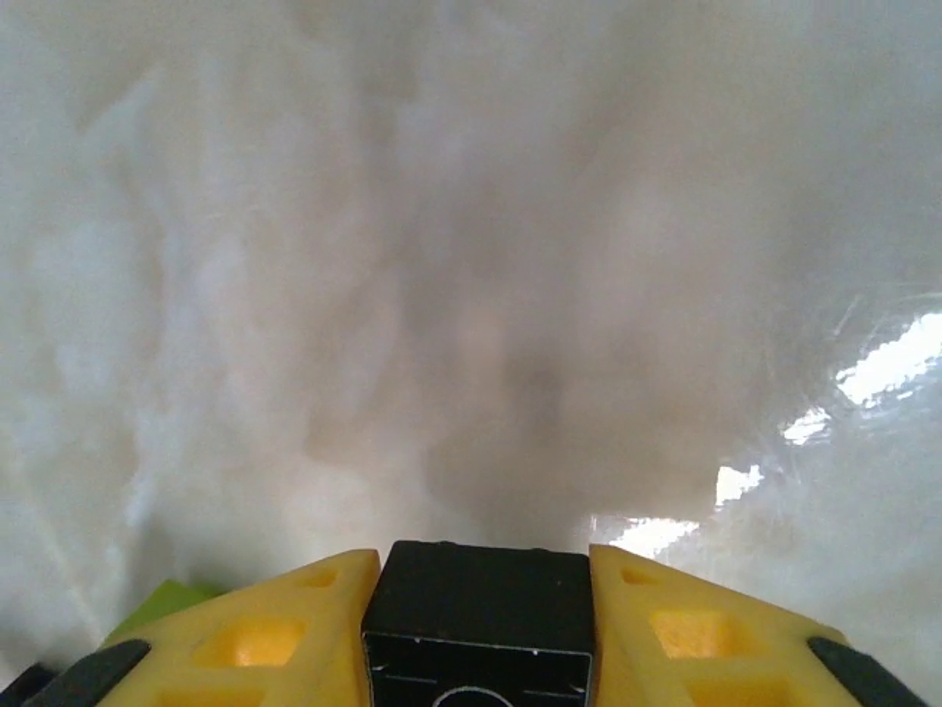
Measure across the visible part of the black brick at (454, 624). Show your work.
True span ≈ 3.0 cm
Opposite edges: (362, 624), (593, 624)
Span in the image = 593 − 362 = 231 px
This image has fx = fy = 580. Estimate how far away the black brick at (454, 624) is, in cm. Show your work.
Depth = focal length × true span / span in the image = 580 × 3.0 / 231 = 7.5 cm
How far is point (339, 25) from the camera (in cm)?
8.5
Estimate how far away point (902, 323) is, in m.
0.08
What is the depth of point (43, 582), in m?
0.15
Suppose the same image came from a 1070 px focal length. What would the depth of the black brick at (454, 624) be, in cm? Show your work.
Depth = focal length × true span / span in the image = 1070 × 3.0 / 231 = 13.9 cm
